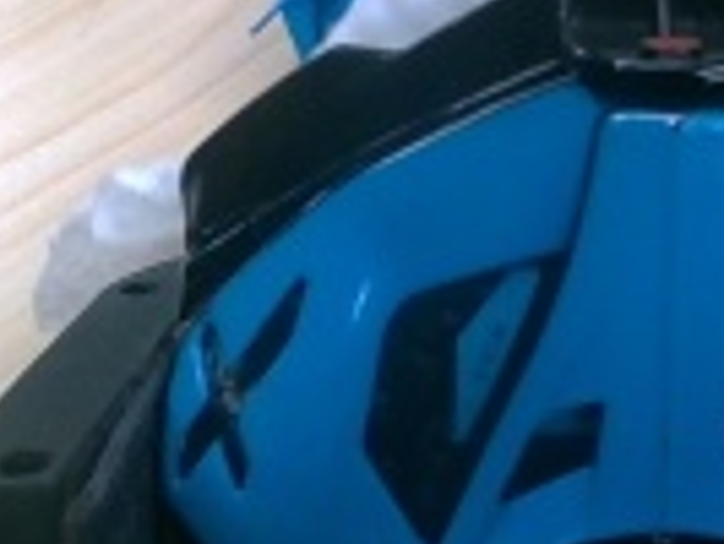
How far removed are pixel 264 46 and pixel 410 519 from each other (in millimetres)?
282

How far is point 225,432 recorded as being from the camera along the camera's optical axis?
0.243 ft

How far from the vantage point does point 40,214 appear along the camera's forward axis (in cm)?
29.3

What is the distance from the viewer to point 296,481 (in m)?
0.073

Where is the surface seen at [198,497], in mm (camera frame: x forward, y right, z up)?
(76, -10, -14)

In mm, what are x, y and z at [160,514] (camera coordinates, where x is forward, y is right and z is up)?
(80, -13, -16)

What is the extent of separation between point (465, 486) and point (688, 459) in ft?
0.043

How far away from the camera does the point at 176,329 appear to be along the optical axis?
0.289 feet

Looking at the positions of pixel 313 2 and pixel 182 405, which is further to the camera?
pixel 313 2

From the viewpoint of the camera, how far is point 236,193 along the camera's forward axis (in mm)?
78

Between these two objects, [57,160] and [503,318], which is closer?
[503,318]

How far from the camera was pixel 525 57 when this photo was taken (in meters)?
0.069

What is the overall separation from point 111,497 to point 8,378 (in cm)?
19.5

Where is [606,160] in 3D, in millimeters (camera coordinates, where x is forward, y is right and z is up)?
(65, 14, 6)

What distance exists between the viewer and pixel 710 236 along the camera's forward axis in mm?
64

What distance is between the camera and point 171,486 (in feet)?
0.256

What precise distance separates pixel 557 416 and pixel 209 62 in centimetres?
27.9

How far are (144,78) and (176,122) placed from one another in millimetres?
20

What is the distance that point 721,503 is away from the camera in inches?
2.60

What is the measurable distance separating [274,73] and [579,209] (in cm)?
27.4
